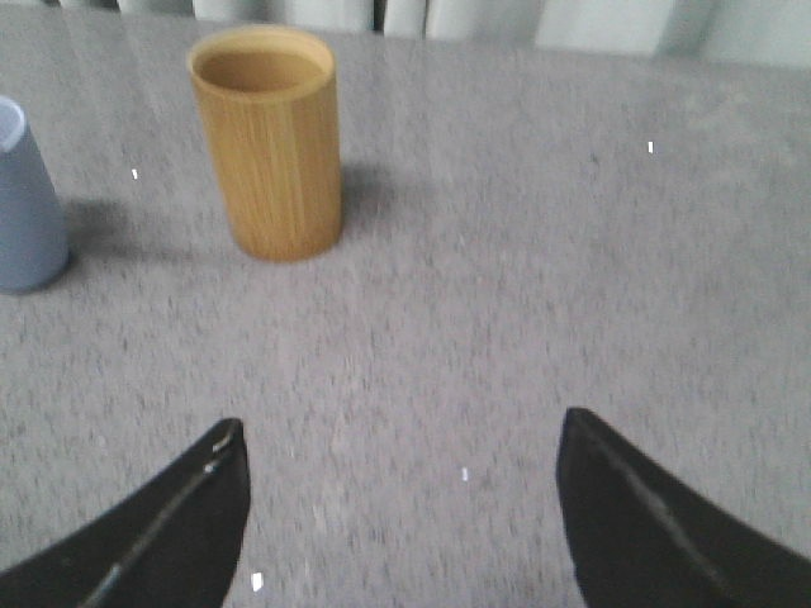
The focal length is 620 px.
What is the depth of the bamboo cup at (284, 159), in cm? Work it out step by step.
Actual span: about 14.4 cm
Opposite edges: (252, 27), (309, 256)
Span in pixels = sqrt((309 - 252)^2 + (256 - 27)^2) = 236 px
Distance = focal length * actual span / span in pixels = 620 * 14.4 / 236 = 37.8 cm
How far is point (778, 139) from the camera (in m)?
0.545
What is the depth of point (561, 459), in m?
0.112
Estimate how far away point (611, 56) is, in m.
0.632
